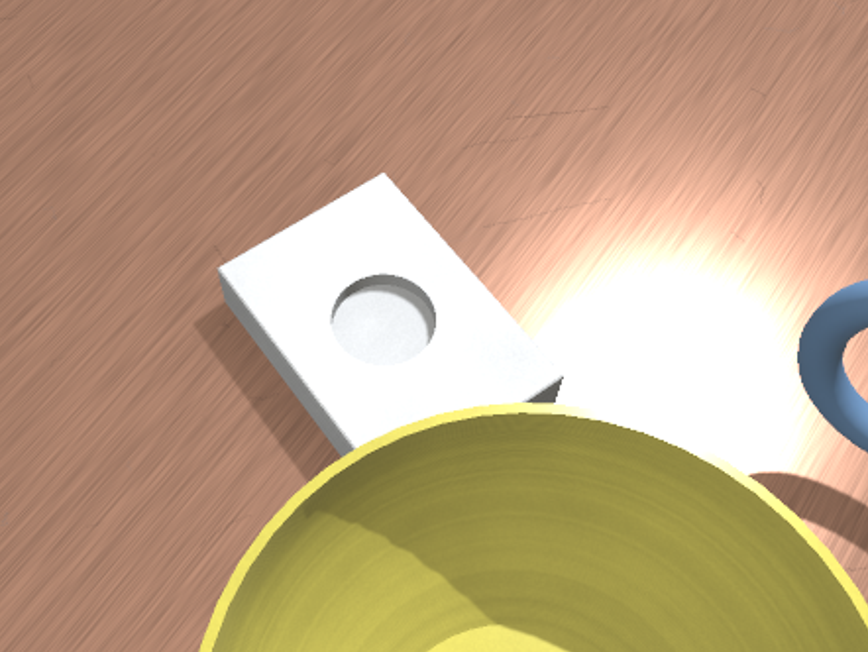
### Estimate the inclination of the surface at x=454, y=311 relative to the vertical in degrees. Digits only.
90

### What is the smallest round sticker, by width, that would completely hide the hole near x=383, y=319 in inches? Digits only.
1.1

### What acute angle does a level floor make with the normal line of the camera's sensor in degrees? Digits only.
60

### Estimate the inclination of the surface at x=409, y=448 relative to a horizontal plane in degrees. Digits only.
81

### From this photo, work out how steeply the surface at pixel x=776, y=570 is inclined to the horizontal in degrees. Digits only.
72

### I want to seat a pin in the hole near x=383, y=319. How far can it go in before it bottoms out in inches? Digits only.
0.2

